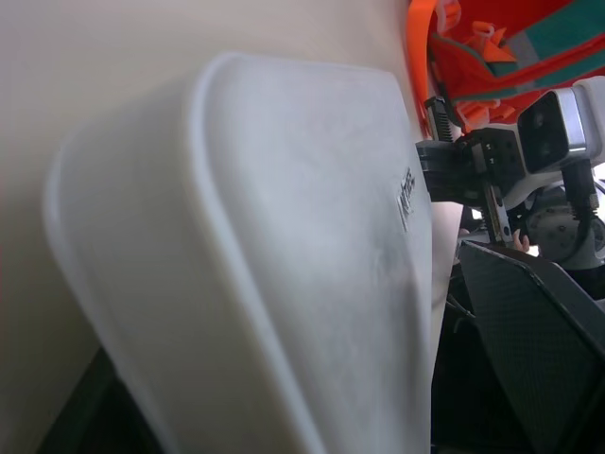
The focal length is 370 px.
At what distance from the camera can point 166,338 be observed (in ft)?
0.20

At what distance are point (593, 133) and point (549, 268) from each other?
0.19m

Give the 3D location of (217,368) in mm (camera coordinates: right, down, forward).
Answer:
(-14, 23, 60)

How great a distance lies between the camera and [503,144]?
24.8 cm

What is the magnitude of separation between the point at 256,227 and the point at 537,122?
0.23 m

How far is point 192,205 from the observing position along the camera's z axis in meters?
0.06

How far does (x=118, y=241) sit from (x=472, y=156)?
10.13 inches

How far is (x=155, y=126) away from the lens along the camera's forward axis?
64 mm

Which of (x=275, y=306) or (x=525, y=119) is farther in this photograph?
(x=525, y=119)

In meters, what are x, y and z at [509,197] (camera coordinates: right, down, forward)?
(0.143, -0.023, 0.255)

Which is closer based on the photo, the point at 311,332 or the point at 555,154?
the point at 311,332

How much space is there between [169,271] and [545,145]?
0.773 feet

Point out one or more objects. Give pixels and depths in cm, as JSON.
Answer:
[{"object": "case", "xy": [283, 284], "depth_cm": 6.7}]

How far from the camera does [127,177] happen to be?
0.06 m

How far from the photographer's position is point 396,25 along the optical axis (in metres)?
0.35

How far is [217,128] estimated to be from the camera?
0.06 meters

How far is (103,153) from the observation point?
0.07 m

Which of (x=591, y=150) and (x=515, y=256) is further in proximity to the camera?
(x=591, y=150)
